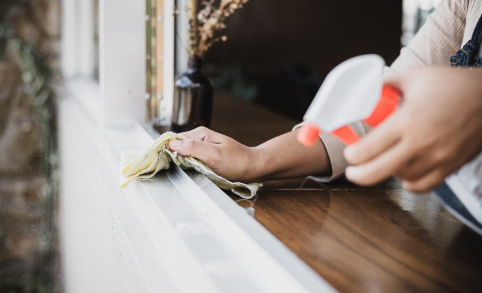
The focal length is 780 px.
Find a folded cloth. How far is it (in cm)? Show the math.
Location: (164, 160)
Edges: (120, 155), (261, 186)
Size in the image = √((261 − 120)² + (186 − 155)²) = 144 px
Real size ≈ 22.9 cm
Distance from the camera = focal length × real size / size in the image = 780 × 22.9 / 144 = 124.0 cm
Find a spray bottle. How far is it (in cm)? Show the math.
Location: (349, 100)
Edges: (299, 141), (384, 65)
Size in the image = √((384 − 299)² + (141 − 65)²) = 114 px
Real size ≈ 12.2 cm
Distance from the camera = focal length × real size / size in the image = 780 × 12.2 / 114 = 83.5 cm
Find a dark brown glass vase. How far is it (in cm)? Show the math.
Location: (192, 98)
Edges: (187, 130), (196, 57)
Size in the image = √((196 − 187)² + (130 − 57)²) = 74 px
Real size ≈ 15.2 cm
Distance from the camera = focal length × real size / size in the image = 780 × 15.2 / 74 = 160.2 cm
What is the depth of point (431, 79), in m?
0.83
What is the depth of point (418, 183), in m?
0.86
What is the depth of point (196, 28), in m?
1.68
